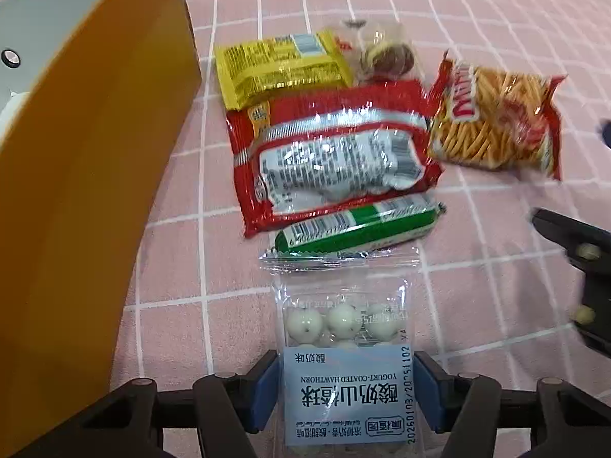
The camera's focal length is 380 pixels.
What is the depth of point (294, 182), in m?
0.19
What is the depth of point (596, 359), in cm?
18.9
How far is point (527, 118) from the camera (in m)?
0.19
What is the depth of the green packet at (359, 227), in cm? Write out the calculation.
Real size ≈ 2.1 cm
Opposite edges: (355, 208), (365, 250)
Size in the image = √((365 - 355)² + (250 - 208)²) = 43 px
Distance = focal length × real size / size in the image = 380 × 2.1 / 43 = 18.6 cm
